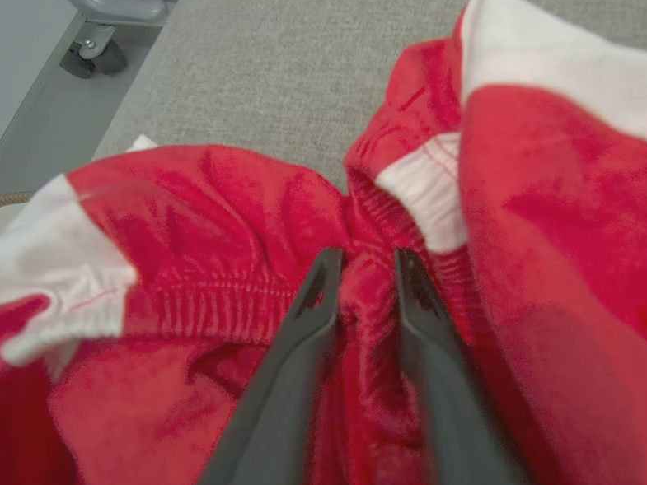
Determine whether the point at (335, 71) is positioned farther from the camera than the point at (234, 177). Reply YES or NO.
YES
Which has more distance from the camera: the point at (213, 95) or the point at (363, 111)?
the point at (213, 95)
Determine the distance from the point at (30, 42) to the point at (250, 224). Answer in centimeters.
71.8 cm
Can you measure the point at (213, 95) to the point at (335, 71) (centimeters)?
5.4 cm
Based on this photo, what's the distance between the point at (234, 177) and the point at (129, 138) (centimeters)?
8.3 cm
